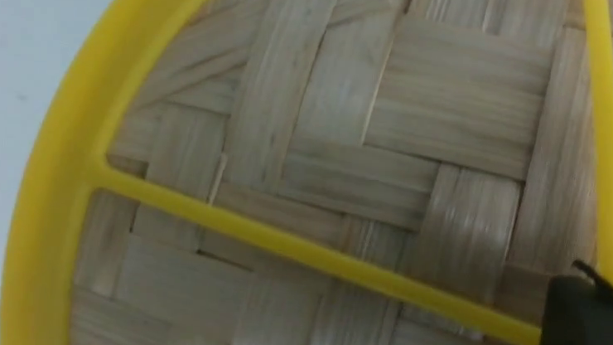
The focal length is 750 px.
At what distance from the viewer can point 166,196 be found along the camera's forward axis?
14.8 cm

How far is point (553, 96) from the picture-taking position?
13.9 centimetres

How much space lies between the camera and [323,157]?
0.14 m

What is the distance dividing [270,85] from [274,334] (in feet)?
0.16

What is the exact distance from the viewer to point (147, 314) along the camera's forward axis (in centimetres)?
14.9

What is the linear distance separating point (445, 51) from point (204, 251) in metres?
0.06

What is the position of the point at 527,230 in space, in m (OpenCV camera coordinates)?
(0.040, 0.011, 0.136)

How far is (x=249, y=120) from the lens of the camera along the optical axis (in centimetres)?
14.8

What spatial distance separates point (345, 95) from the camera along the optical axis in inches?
5.67

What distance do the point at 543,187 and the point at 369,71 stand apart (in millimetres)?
39

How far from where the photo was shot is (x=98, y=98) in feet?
0.51

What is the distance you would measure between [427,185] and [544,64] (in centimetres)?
3.2

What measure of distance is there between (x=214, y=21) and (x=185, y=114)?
0.066 feet

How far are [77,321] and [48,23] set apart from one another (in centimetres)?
43.4

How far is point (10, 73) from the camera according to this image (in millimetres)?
532

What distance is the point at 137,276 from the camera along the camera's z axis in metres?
0.15

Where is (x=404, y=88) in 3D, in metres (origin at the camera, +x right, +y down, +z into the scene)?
(0.019, -0.016, 0.142)

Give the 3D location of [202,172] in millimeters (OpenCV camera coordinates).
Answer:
(-20, 0, 149)
